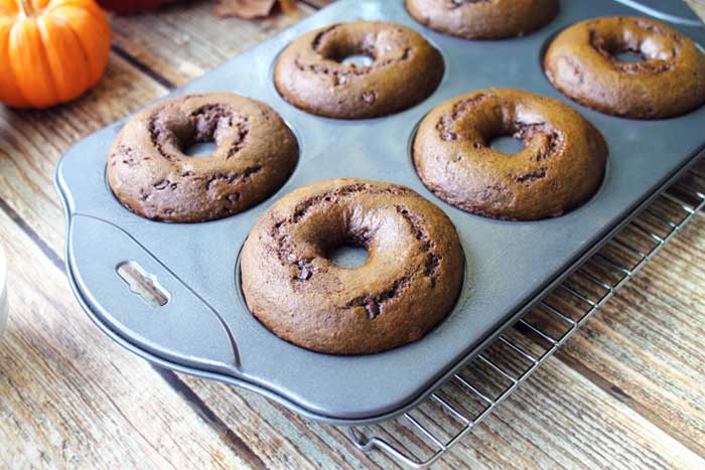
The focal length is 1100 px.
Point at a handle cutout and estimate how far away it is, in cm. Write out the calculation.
Position in the image: (143, 284)
Endpoints: (119, 264), (166, 303)
Span in the image = √((166 - 119)² + (303 - 264)²) = 61 px
Real span ≈ 2.5 cm
Distance from the camera = focal length × real span / span in the image = 1100 × 2.5 / 61 = 45.1 cm
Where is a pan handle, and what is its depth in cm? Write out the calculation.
Position in the image: (146, 299)
Endpoints: (69, 235), (237, 373)
Span in the image = √((237 - 69)² + (373 - 235)²) = 217 px
Real span ≈ 7.9 cm
Distance from the camera = focal length × real span / span in the image = 1100 × 7.9 / 217 = 40.0 cm
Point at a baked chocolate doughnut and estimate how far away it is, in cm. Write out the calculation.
Position in the image: (347, 293)
Endpoints: (241, 273), (462, 261)
Span in the image = √((462 - 241)² + (273 - 261)²) = 221 px
Real span ≈ 8.0 cm
Distance from the camera = focal length × real span / span in the image = 1100 × 8.0 / 221 = 39.8 cm
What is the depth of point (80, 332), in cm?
43.7
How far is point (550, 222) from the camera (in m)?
0.425
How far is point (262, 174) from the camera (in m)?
0.438
